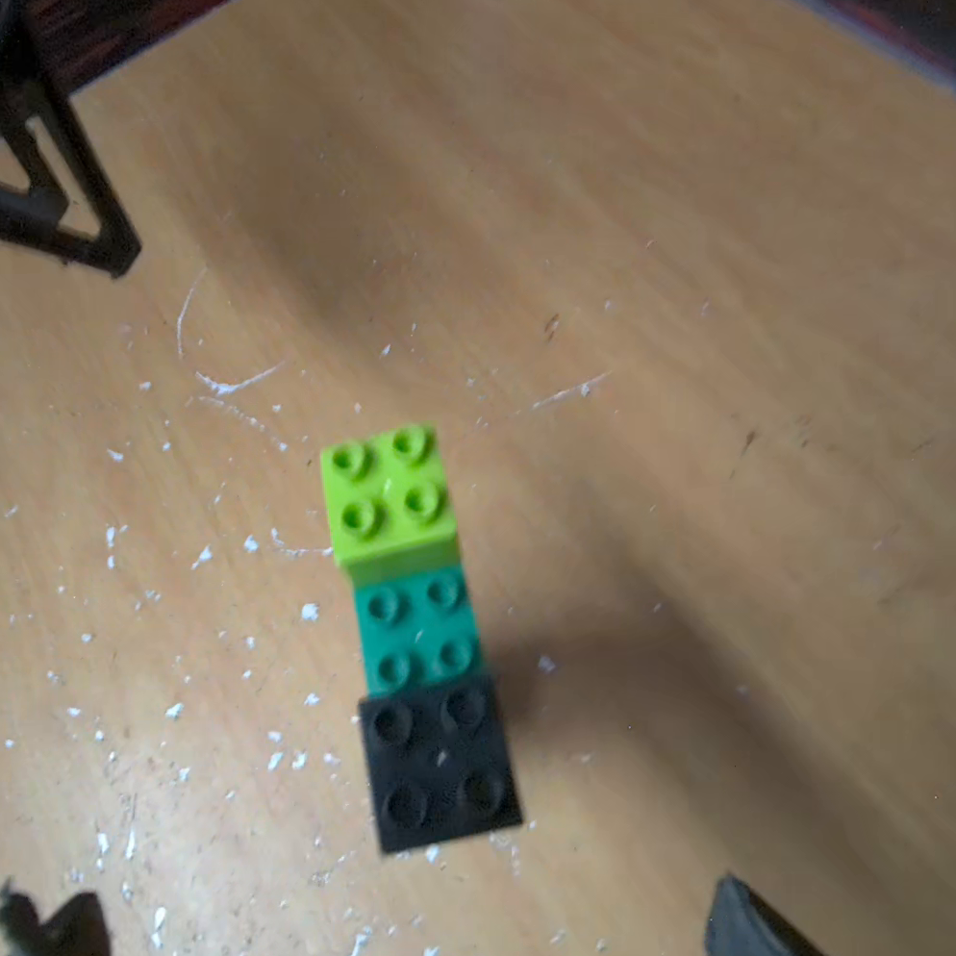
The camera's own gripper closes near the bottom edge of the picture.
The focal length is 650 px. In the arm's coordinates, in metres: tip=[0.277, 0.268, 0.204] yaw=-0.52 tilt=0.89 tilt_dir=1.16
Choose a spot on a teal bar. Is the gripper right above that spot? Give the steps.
Teal bar: pixel (419, 626)
Going straight down, the gripper lands at: (454, 882)
Error right in the picture ≈ 0.000 m
Error up in the picture ≈ 0.059 m
Picture right, in the arm's axes = (cos(yaw), sin(yaw)) = (cos(-0.52), sin(-0.52)) = (0.868, -0.497)
Picture up, in the arm's axes = (-sin(yaw), cos(yaw)) = (0.497, 0.868)
Move = error right × picture right + error up × picture up = 0.000 × (0.868, -0.497) + 0.059 × (0.497, 0.868) = (0.029, 0.051) m
Goal = tip + move = (0.277, 0.268) + (0.029, 0.051) = (0.306, 0.319) m
Distance to move = √(0.029² + 0.051²) = 0.059 m
Lined up (within 0.02 m)? 0.059 ≥ 0.02, so no
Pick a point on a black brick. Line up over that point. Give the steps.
Black brick: pixel (441, 767)
Going straight down, the gripper lands at: (454, 882)
Error right in the picture ≈ 0.005 m, after correcting for the viewing angle (in raw pixels, the point is left of the landing spot)
Error up in the picture ≈ 0.025 m
Picture right, in the arm's axes = (cos(yaw), sin(yaw)) = (cos(-0.52), sin(-0.52)) = (0.868, -0.497)
Picture up, in the arm's axes = (-sin(yaw), cos(yaw)) = (0.497, 0.868)
Move = error right × picture right + error up × picture up = 0.005 × (0.868, -0.497) + 0.025 × (0.497, 0.868) = (0.017, 0.019) m
Goal = tip + move = (0.277, 0.268) + (0.017, 0.019) = (0.294, 0.287) m
Distance to move = √(0.017² + 0.019²) = 0.025 m
Already lined up (within 0.02 m)? 0.025 ≥ 0.02, so no
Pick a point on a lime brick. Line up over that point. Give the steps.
Lime brick: pixel (391, 501)
Going straight down, the gripper lands at: (454, 882)
Error right in the picture ≈ -0.007 m
Error up in the picture ≈ 0.086 m
Picture right, in the arm's axes = (cos(yaw), sin(yaw)) = (cos(-0.52), sin(-0.52)) = (0.868, -0.497)
Picture up, in the arm's axes = (-sin(yaw), cos(yaw)) = (0.497, 0.868)
Move = error right × picture right + error up × picture up = -0.007 × (0.868, -0.497) + 0.086 × (0.497, 0.868) = (0.037, 0.078) m
Goal = tip + move = (0.277, 0.268) + (0.037, 0.078) = (0.314, 0.346) m
Distance to move = √(0.037² + 0.078²) = 0.086 m
Already lined up (within 0.02 m)? 0.086 ≥ 0.02, so no
